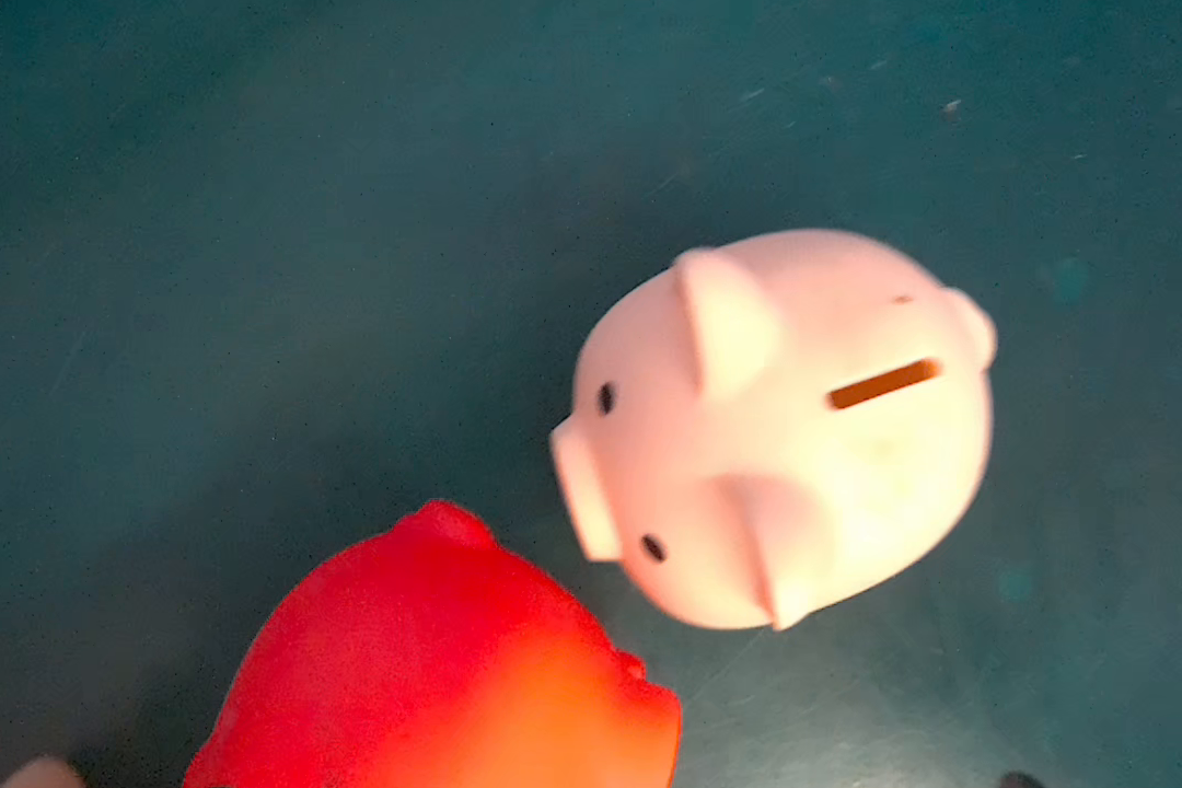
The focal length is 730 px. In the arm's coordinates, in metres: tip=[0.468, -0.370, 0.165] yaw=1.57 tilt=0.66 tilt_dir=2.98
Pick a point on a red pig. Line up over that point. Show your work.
Red pig: at (413, 746)
Where the gripper would land: (578, 658)
Offset right in the picture ≈ -0.032 m
Offset up in the picture ≈ -0.012 m
Picture right, in the arm's axes = (cos(yaw), sin(yaw)) = (cos(1.57), sin(1.57)) = (0.001, 1.000)
Picture up, in the arm's axes = (-sin(yaw), cos(yaw)) = (-1.000, 0.001)
Move = offset right × picture right + offset up × picture up = -0.032 × (0.001, 1.000) + (-0.012) × (-1.000, 0.001) = (0.012, -0.032) m
Goal = tip + move = (0.468, -0.370) + (0.012, -0.032) = (0.480, -0.402) m
Length of the move = √(0.012² + (-0.032)²) = 0.034 m
Already lined up (within 0.02 m)? 0.034 ≥ 0.02, so no
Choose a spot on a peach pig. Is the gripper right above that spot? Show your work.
Peach pig: at (790, 429)
Where the gripper would land: (578, 658)
Offset right in the picture ≈ 0.047 m
Offset up in the picture ≈ 0.045 m
Picture right, in the arm's axes = (cos(yaw), sin(yaw)) = (cos(1.57), sin(1.57)) = (0.001, 1.000)
Picture up, in the arm's axes = (-sin(yaw), cos(yaw)) = (-1.000, 0.001)
Move = offset right × picture right + offset up × picture up = 0.047 × (0.001, 1.000) + 0.045 × (-1.000, 0.001) = (-0.045, 0.047) m
Goal = tip + move = (0.468, -0.370) + (-0.045, 0.047) = (0.423, -0.323) m
Length of the move = √((-0.045)² + 0.047²) = 0.065 m
Lined up (within 0.02 m)? 0.065 ≥ 0.02, so no
